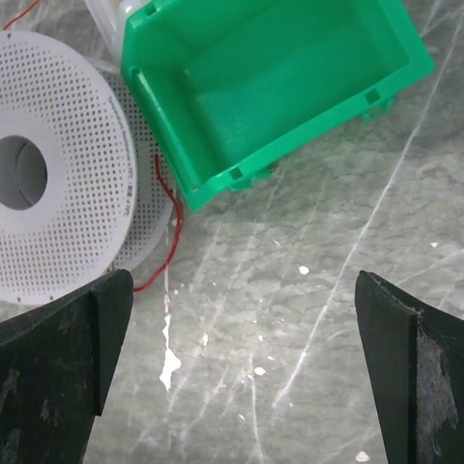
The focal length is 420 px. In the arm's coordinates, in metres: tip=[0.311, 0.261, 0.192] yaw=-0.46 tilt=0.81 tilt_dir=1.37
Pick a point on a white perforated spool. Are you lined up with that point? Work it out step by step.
White perforated spool: at (16, 86)
Where the gripper would land, going straight down: (313, 232)
Gap right in the picture ≈ -0.202 m
Gap up in the picture ≈ 0.106 m
Picture right, in the arm's axes = (cos(yaw), sin(yaw)) = (cos(-0.46), sin(-0.46)) = (0.896, -0.444)
Picture up, in the arm's axes = (-sin(yaw), cos(yaw)) = (0.444, 0.896)
Move = gap right × picture right + gap up × picture up = -0.202 × (0.896, -0.444) + 0.106 × (0.444, 0.896) = (-0.134, 0.185) m
New position = tip + move = (0.311, 0.261) + (-0.134, 0.185) = (0.177, 0.446) m
Length of the move = √((-0.134)² + 0.185²) = 0.228 m
Lined up (within 0.02 m)? 0.228 ≥ 0.02, so no
